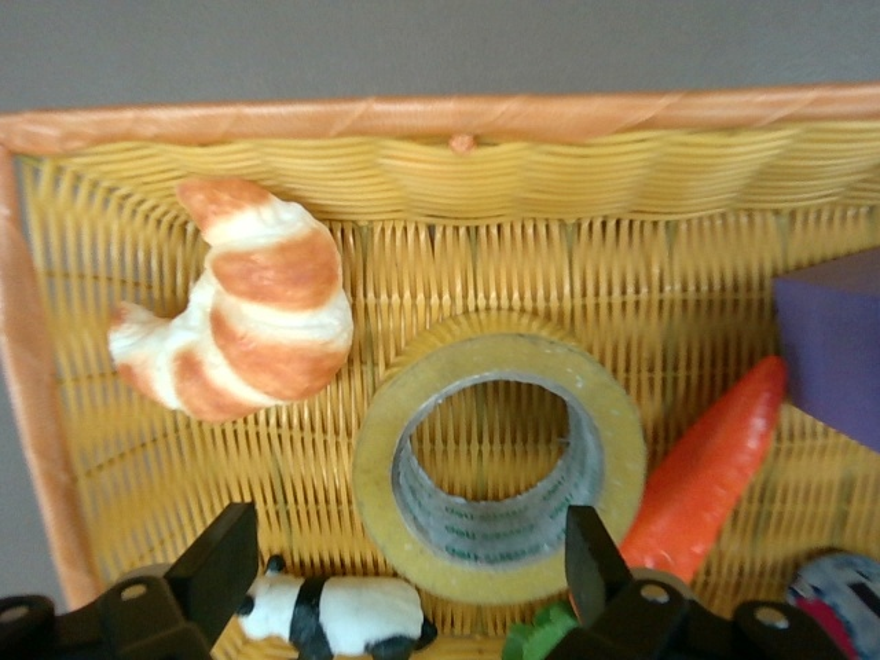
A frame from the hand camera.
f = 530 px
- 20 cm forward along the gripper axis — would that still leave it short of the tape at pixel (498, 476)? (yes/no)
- no
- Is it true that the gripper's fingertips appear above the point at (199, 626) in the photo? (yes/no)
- Yes.
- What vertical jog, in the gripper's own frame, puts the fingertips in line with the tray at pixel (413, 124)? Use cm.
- Shift 12.8 cm up.
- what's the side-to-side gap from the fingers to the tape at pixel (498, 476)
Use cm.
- Something like 3.6 cm right.
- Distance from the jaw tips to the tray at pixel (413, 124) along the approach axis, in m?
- Around 0.014 m forward.
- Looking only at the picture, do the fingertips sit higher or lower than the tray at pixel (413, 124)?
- The fingertips are lower in the picture.
